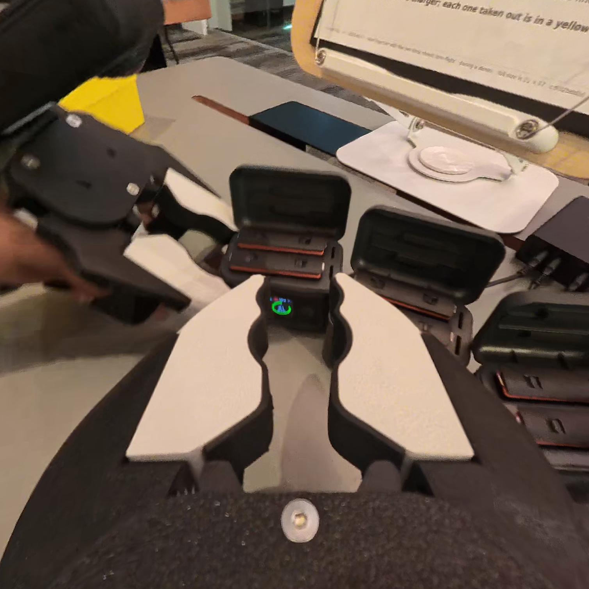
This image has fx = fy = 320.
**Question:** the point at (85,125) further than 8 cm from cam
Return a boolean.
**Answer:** True

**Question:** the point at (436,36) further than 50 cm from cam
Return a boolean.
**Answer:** False

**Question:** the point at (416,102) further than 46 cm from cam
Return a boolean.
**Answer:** False

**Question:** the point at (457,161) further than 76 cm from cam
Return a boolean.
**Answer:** False

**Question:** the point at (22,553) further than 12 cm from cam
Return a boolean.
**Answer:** False

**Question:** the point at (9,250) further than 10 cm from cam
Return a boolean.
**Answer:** True

